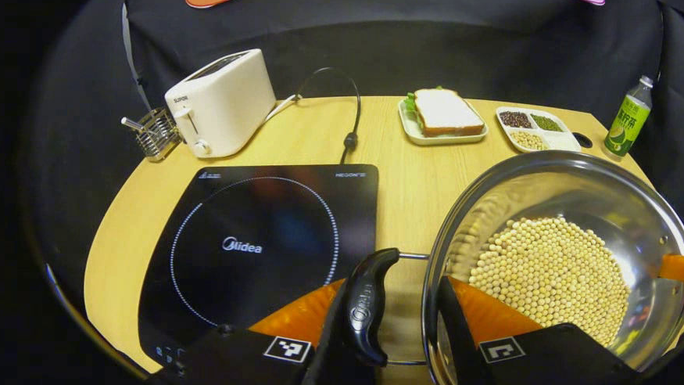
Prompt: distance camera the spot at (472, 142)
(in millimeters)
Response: I'd say 350 mm.

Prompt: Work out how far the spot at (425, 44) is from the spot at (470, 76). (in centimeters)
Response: approx 14.4 cm

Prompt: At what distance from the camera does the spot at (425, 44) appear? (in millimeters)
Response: Depth: 441 mm.

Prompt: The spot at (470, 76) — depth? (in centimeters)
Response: Roughly 47.6 cm.

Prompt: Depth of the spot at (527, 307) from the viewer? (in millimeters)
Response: Close to 139 mm.

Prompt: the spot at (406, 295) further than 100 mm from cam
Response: yes

